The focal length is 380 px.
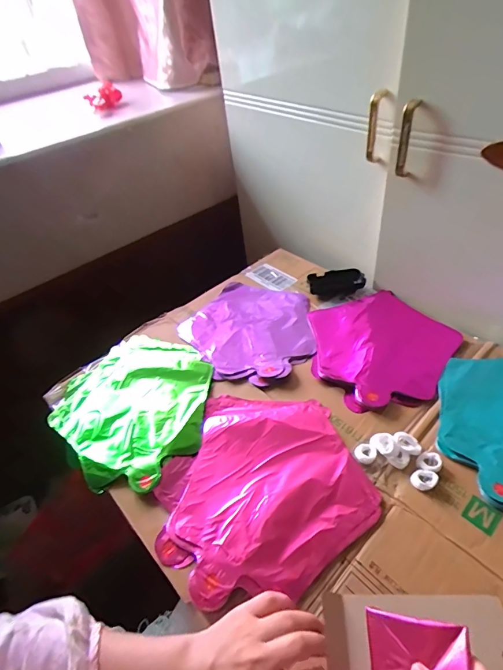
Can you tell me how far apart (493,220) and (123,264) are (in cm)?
79.6

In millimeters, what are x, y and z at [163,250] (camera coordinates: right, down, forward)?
(-236, -227, 1027)

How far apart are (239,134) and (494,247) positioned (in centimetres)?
70.8

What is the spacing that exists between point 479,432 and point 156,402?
460 mm

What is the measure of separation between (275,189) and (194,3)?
565mm

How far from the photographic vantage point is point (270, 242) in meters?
1.232

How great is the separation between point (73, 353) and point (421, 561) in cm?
101.0

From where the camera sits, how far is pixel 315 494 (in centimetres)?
46.6

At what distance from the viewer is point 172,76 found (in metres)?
1.173

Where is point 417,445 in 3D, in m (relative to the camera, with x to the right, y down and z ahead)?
(0.213, 0.142, 0.492)

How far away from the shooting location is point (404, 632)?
34.7cm

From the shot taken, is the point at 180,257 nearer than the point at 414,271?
No

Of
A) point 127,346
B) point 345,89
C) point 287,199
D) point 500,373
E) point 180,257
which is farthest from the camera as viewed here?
point 345,89

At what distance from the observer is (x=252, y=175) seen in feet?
3.658

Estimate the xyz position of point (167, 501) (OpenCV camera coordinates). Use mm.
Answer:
(-105, 210, 484)

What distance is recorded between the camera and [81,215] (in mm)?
1002

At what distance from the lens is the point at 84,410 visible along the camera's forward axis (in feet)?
1.998

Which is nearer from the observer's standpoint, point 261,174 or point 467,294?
point 467,294

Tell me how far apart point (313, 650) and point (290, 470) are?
19.6 cm

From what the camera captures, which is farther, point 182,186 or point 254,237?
point 182,186

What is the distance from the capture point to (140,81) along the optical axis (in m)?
1.697

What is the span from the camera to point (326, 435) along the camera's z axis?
0.526 meters

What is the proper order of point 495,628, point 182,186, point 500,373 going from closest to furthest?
point 495,628
point 500,373
point 182,186
